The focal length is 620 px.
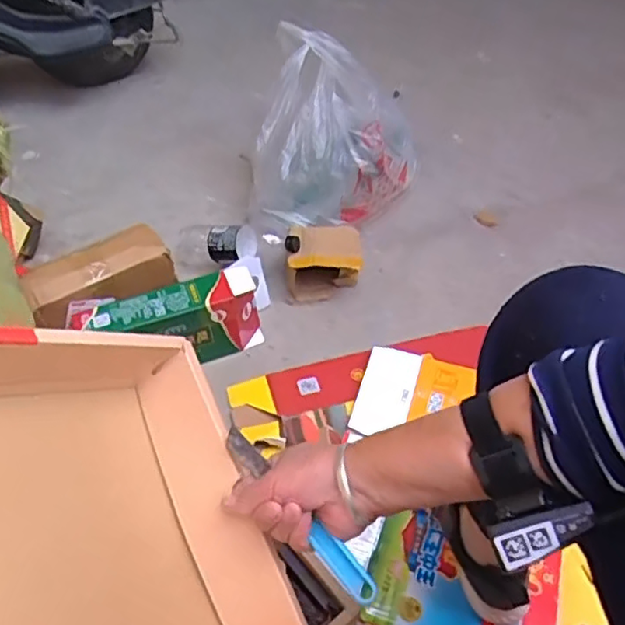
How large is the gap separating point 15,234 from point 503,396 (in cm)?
85.2

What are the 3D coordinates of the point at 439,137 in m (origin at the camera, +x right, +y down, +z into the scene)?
(0.313, -0.431, 1.538)

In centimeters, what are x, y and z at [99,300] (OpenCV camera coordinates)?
(-35.2, -2.0, 102.8)

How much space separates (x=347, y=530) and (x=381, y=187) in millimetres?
921

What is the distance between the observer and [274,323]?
1.157 metres

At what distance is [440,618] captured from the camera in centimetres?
78.1

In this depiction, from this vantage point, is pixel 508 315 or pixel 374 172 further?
pixel 374 172

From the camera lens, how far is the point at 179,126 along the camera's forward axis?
178.1 cm

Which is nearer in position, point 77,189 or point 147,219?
point 147,219

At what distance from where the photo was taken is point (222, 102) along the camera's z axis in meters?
1.799

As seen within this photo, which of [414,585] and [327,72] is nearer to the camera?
[414,585]

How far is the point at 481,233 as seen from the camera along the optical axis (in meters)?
1.304

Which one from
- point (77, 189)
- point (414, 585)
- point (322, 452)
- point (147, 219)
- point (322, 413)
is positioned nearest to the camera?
point (322, 452)

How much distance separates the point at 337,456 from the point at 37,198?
4.346ft

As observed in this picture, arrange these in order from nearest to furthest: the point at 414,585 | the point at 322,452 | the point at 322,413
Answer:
the point at 322,452, the point at 414,585, the point at 322,413

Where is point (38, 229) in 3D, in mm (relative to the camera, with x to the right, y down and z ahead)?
(-579, -174, 1321)

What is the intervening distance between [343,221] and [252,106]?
572 mm

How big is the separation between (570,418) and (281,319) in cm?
81.9

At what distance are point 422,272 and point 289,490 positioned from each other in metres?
0.859

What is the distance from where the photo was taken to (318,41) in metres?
1.238

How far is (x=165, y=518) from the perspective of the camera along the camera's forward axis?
1.733 feet

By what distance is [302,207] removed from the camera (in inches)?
50.47

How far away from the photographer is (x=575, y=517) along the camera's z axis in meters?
0.395
